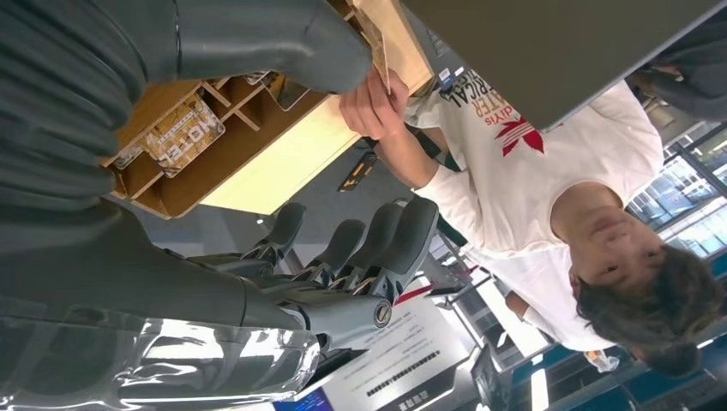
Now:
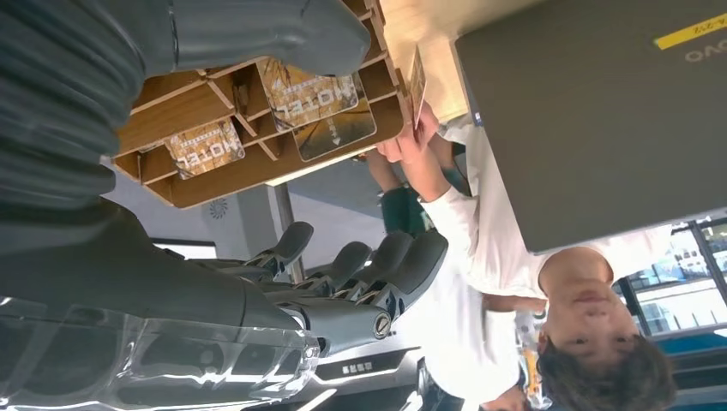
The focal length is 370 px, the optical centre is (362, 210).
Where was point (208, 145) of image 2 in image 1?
[186, 131]
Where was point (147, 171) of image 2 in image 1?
[132, 185]
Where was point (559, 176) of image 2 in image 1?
[541, 60]
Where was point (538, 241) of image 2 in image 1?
[545, 120]
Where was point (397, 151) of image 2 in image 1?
[377, 124]
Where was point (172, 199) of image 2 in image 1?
[164, 208]
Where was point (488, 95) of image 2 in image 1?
[444, 25]
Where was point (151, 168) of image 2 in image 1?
[135, 180]
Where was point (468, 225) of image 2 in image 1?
[467, 197]
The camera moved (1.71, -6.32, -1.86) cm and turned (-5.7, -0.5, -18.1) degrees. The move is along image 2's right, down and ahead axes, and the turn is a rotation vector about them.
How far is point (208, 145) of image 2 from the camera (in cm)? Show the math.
Same point in image 1: (186, 131)
Lens distortion: small
Without the rotation = (186, 131) rotated by (5.7, 0.5, 18.1) degrees = (224, 40)
Shift in y = 40 - 145 = -105 px
Pixels from centre = 40 - 210 = -170 px
Depth = (focal length · move down - pixels from centre · move ahead) / shift = (370 · (-6.32) - (-170) · (-1.86)) / (-105) = (-2338.4 - 316.2) / (-105) = -2654.6 / (-105) = 25.3 cm
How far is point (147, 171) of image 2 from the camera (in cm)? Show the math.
Same point in image 1: (132, 185)
Lens distortion: small
Without the rotation = (132, 185) rotated by (5.7, 0.5, 18.1) degrees = (157, 77)
Shift in y = 77 - 171 = -94 px
Pixels from centre = 77 - 210 = -133 px
Depth = (focal length · move down - pixels from centre · move ahead) / shift = (370 · (-6.32) - (-133) · (-1.86)) / (-94) = (-2338.4 - 247.38) / (-94) = -2585.78 / (-94) = 27.5 cm
